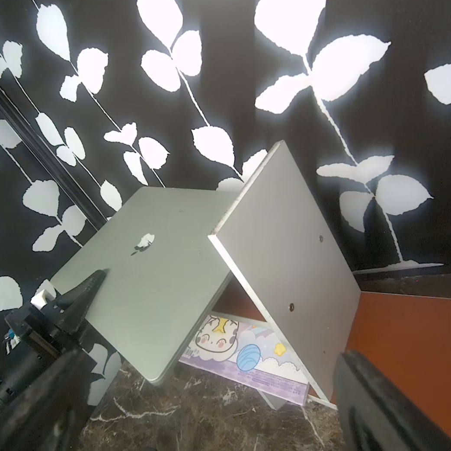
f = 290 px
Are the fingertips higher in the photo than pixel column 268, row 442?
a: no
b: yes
b
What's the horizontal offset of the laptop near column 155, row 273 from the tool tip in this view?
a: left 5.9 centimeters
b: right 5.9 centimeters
a
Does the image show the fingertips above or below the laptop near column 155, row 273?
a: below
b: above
a
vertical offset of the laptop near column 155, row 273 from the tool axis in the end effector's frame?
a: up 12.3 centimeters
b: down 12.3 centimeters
b
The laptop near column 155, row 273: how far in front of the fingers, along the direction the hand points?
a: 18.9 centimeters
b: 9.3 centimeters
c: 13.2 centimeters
a
